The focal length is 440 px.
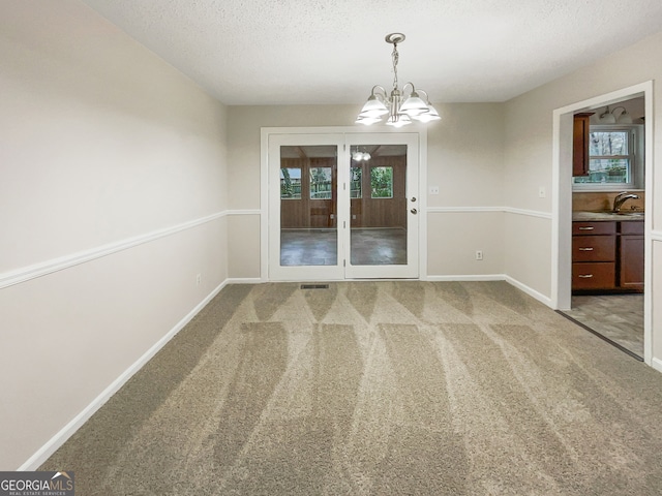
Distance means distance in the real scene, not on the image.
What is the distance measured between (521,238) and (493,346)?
2219 mm

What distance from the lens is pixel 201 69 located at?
3697 millimetres

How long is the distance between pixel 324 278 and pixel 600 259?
3158 millimetres

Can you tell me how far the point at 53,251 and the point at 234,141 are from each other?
366 cm

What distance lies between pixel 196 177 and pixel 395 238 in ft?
8.69

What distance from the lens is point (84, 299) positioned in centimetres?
230

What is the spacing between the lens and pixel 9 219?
175 centimetres

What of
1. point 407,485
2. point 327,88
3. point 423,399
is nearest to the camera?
point 407,485

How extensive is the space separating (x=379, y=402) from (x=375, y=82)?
304cm

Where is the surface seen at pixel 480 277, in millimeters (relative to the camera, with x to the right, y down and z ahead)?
(1927, 380, 5629)

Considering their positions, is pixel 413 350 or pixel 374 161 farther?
pixel 374 161

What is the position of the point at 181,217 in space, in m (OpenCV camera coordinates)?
(-1.30, -0.27, 3.81)

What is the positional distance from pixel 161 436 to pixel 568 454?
1885mm

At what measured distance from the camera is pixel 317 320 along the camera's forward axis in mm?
3982

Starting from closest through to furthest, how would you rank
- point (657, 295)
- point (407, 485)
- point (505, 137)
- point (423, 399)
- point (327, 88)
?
point (407, 485) < point (423, 399) < point (657, 295) < point (327, 88) < point (505, 137)

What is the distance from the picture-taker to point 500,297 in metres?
4.76

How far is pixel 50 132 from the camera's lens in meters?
2.00

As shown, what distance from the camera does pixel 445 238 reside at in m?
5.61

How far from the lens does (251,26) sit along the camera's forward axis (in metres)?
2.74

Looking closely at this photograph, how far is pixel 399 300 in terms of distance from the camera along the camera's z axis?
15.4 ft

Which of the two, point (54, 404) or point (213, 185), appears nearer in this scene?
point (54, 404)

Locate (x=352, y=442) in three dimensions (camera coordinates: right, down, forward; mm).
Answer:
(100, 918, 2055)

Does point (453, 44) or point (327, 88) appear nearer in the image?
point (453, 44)
